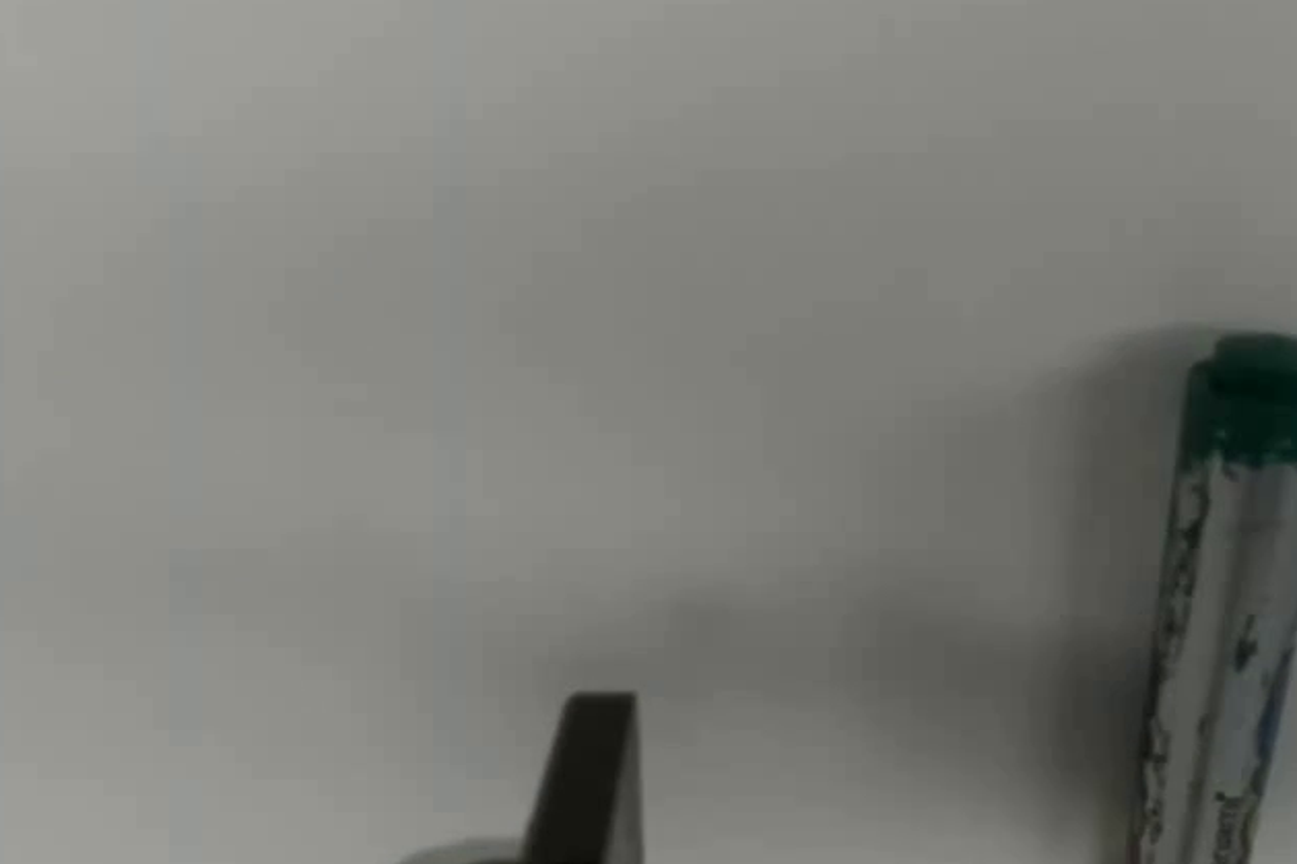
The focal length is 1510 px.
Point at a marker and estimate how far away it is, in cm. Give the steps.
Pixel: (1223, 691)
Endpoints: (1149, 695), (1281, 715)
Size in the image = √((1281 - 1149)² + (715 - 695)²) = 134 px
Real size ≈ 1.8 cm
Distance = focal length × real size / size in the image = 1510 × 1.8 / 134 = 20.3 cm
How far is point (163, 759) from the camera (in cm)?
23.2
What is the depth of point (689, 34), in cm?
18.2
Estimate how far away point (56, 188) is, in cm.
19.2
